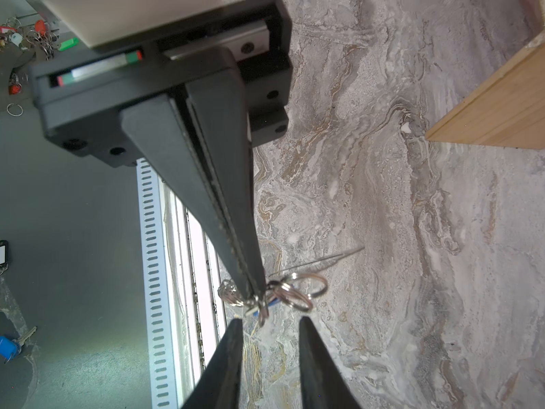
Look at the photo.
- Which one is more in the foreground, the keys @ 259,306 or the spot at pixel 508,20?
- The keys @ 259,306
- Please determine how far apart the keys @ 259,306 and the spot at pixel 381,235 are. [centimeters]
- 35.5 cm
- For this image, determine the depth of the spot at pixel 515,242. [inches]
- 15.2 in
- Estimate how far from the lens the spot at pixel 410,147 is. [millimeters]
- 426 mm
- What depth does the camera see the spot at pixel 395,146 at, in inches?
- 16.8 in
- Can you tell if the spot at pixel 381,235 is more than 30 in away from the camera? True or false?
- False
